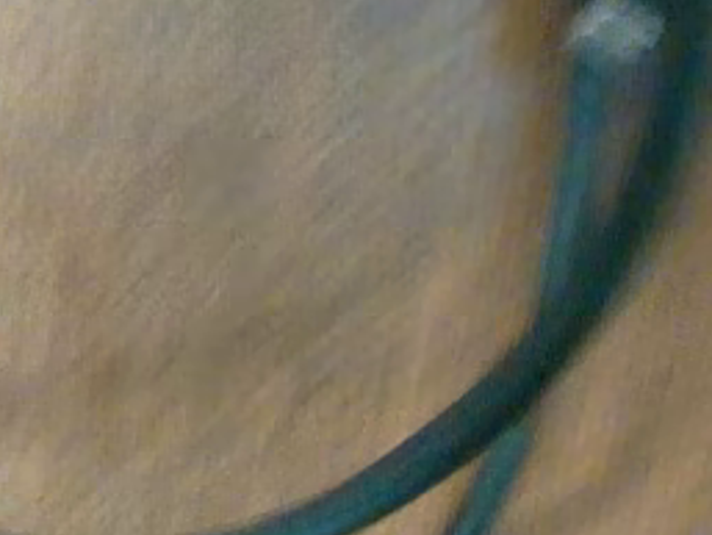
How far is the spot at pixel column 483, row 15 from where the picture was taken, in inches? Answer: Roughly 5.7in.
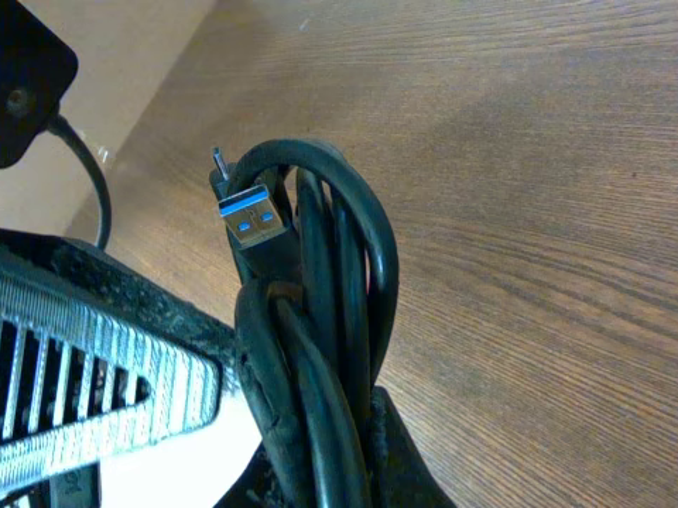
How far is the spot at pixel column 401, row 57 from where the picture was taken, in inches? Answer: Roughly 15.7in.
